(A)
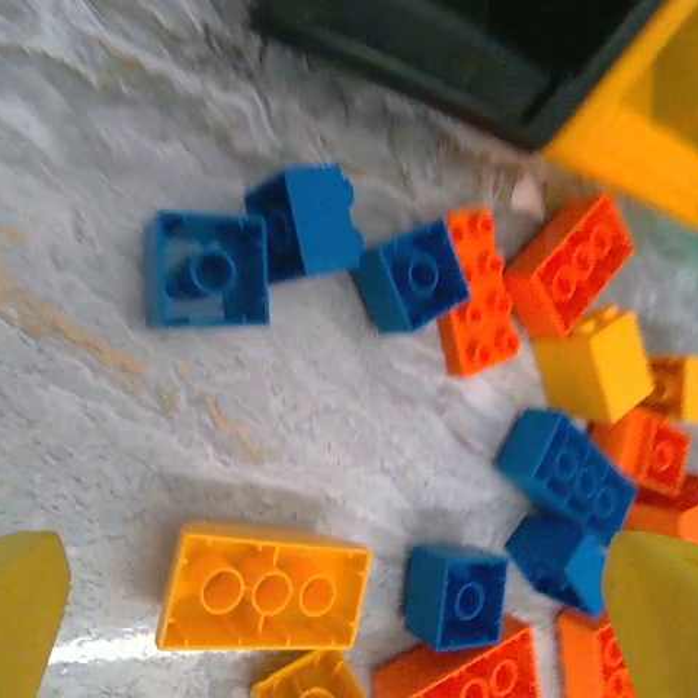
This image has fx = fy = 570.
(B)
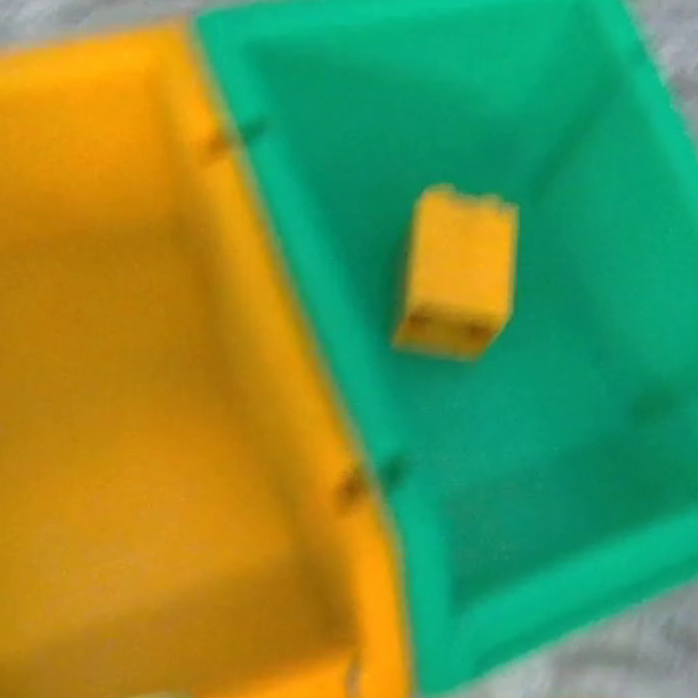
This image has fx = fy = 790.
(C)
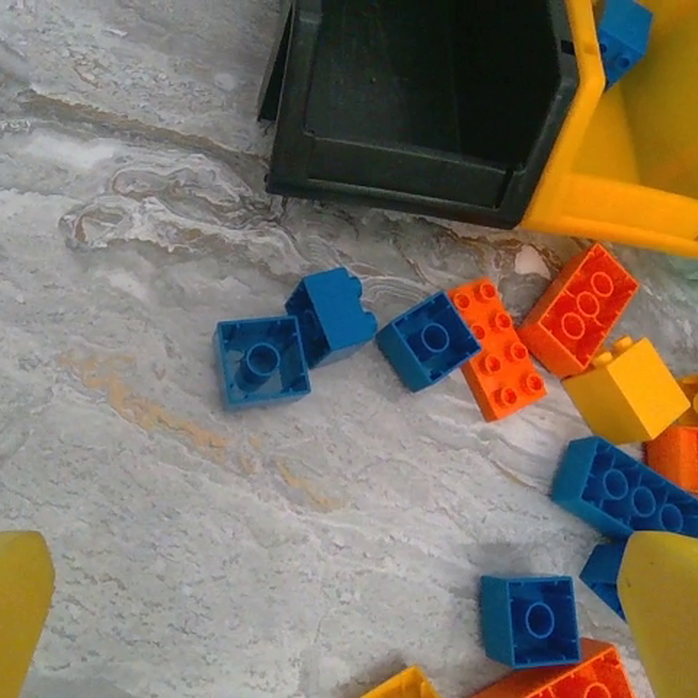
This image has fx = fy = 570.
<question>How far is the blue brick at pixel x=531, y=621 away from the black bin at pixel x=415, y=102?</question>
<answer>255 millimetres</answer>
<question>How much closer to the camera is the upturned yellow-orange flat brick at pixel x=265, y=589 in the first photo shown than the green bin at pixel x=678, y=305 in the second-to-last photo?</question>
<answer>60 millimetres</answer>
